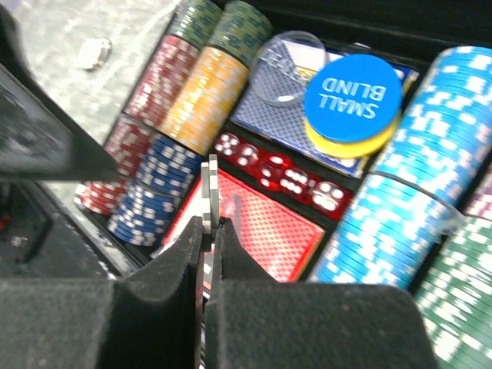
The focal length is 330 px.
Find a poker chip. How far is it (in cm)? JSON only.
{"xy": [170, 67], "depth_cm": 24.6}
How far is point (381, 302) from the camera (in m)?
0.03
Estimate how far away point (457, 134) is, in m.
0.14
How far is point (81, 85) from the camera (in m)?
0.38
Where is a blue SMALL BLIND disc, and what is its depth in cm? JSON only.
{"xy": [354, 95], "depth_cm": 17.6}
